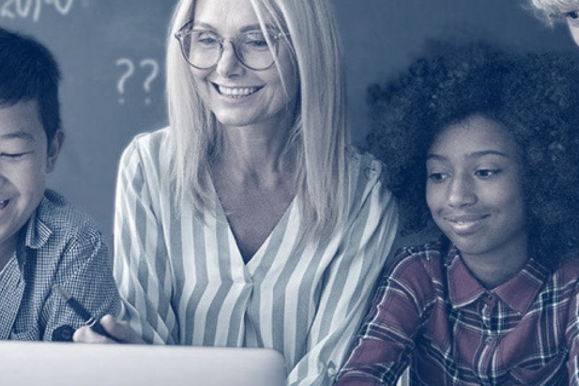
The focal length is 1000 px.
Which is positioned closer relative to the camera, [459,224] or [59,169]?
[459,224]

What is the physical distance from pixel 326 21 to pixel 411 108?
20 cm

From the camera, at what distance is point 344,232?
1.60m

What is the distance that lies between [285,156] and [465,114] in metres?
0.31

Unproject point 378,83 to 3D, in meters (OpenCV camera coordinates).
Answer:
(0.19, -0.23, 2.13)

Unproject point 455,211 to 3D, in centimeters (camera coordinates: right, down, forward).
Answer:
(24, 3, 149)

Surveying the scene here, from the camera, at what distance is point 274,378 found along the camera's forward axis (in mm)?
724

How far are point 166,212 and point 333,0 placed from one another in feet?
2.94

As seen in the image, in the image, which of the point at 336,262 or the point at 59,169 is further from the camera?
the point at 59,169

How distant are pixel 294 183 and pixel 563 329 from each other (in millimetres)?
482

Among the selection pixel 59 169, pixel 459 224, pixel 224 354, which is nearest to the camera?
pixel 224 354

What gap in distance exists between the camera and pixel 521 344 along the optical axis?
4.91ft

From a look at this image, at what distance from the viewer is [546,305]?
1.50 meters

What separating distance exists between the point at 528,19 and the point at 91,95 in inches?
42.1

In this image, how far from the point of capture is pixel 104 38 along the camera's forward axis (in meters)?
2.49

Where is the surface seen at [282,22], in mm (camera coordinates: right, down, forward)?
(-11, -265, 1566)

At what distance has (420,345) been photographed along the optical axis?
1.56 meters

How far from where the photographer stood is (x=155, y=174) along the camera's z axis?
1.65 meters

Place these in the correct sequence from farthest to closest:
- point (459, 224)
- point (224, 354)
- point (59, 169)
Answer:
point (59, 169) > point (459, 224) > point (224, 354)

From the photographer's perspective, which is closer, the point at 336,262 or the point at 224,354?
the point at 224,354

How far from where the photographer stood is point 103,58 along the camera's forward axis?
8.19 ft

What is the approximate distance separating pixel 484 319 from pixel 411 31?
0.93 m

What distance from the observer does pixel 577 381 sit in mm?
1404
